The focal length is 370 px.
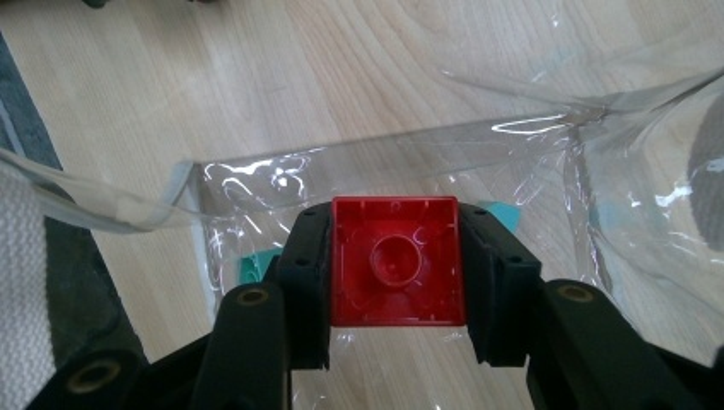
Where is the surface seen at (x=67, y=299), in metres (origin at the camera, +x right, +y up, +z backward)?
(-0.193, -0.062, -0.241)

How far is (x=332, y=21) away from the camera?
0.724 feet

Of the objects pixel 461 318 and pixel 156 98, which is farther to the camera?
pixel 156 98

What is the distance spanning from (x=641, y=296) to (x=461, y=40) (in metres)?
0.18

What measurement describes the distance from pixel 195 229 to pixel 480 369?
197 mm

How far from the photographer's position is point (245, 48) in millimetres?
225

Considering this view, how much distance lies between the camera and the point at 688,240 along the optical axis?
21.6cm

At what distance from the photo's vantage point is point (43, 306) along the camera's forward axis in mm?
110

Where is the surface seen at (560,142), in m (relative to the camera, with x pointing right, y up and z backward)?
(0.117, 0.036, -0.216)

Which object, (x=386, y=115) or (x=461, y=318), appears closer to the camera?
(x=461, y=318)

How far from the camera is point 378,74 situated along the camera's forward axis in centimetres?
22.1

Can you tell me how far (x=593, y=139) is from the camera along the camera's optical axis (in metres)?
0.21

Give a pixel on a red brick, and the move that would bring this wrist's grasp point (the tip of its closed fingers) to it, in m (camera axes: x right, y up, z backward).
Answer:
[397, 260], offset (0.000, -0.008, 0.016)

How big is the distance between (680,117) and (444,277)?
212mm

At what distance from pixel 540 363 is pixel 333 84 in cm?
18.9

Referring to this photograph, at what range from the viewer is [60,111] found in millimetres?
234

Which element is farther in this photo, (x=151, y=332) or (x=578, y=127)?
(x=151, y=332)

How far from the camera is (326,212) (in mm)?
105
